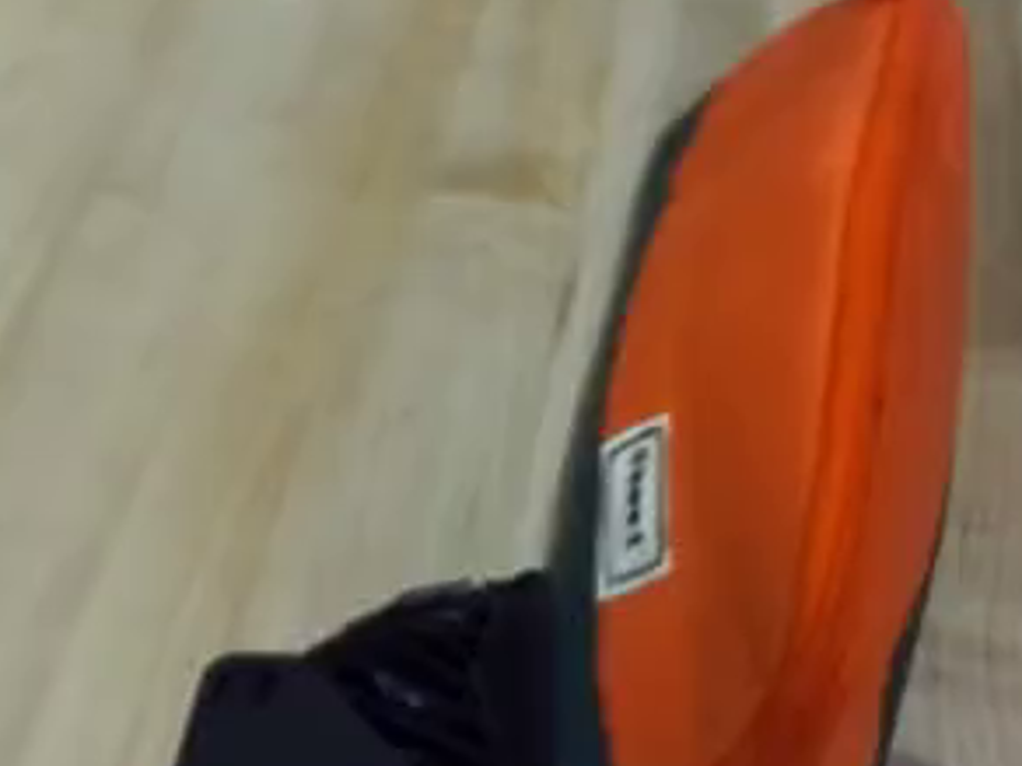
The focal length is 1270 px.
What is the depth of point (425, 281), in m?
0.35
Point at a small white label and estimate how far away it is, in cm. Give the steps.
Location: (628, 536)
Edge pixels: (631, 428), (631, 589)
Span in pixels = 589 - 428 = 161 px
Real span ~ 3.6 cm
Depth = focal length * real span / span in pixels = 1270 * 3.6 / 161 = 28.4 cm
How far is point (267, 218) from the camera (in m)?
0.35
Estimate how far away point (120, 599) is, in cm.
28.9
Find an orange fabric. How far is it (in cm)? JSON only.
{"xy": [792, 341], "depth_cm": 23.5}
